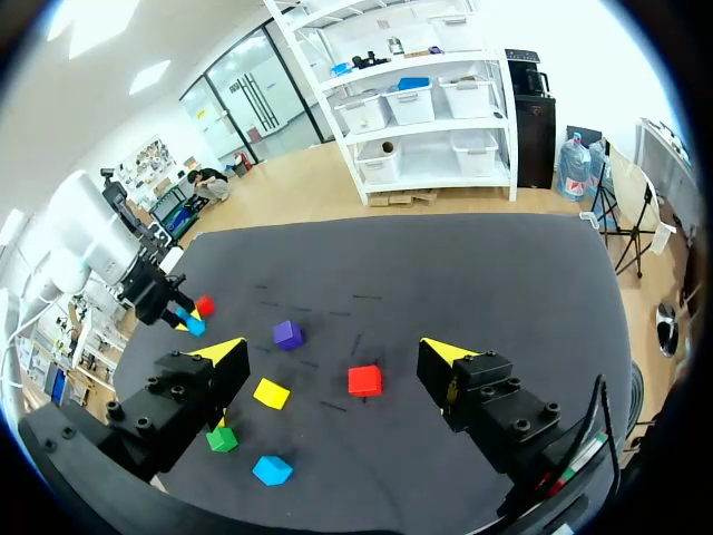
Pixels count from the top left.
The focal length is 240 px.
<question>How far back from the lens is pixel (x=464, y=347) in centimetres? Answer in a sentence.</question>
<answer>It's roughly 23.4 cm from the lens.</answer>
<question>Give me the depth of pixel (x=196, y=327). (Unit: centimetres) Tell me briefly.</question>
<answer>41.0 cm or so.</answer>
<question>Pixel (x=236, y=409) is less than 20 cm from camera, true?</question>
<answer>No</answer>
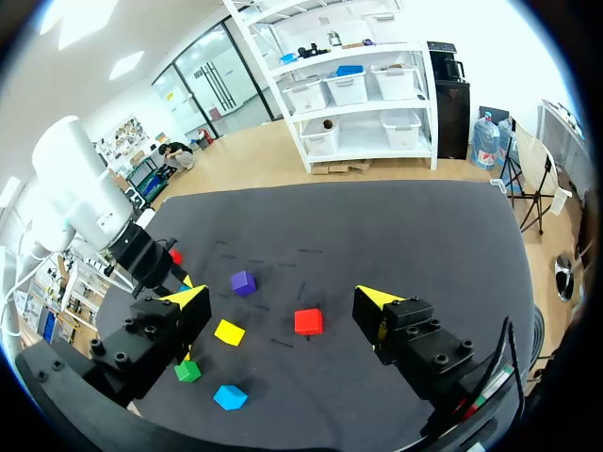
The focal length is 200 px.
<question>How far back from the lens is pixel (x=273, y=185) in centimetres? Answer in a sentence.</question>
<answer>It's roughly 196.3 cm from the lens.</answer>
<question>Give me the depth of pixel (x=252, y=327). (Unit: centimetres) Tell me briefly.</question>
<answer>27.8 cm or so.</answer>
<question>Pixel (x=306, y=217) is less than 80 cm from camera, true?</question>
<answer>Yes</answer>
